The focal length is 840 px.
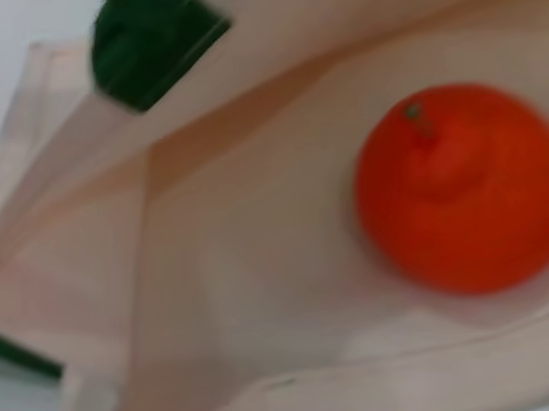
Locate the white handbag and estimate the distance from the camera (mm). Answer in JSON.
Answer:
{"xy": [223, 332], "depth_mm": 335}

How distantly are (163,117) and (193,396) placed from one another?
0.11 metres

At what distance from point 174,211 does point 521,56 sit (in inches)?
6.98

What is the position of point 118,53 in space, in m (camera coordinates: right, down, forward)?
(-0.042, -0.042, 0.234)

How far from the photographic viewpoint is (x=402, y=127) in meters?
0.31

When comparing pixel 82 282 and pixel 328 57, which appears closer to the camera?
pixel 82 282

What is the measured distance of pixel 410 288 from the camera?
0.34 metres

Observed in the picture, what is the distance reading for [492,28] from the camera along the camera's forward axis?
1.315 feet

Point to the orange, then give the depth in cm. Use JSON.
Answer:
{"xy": [467, 186], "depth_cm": 29.8}

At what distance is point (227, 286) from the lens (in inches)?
13.73

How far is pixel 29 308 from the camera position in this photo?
0.26 meters

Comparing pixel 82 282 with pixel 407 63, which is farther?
pixel 407 63

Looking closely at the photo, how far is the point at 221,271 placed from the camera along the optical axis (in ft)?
1.16

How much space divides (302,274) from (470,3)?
0.17 m

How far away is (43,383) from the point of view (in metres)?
0.34

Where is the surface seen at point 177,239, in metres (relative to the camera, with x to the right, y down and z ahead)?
(-0.042, 0.015, 0.369)

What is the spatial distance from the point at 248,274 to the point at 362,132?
9.0cm

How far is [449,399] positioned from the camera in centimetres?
30.2
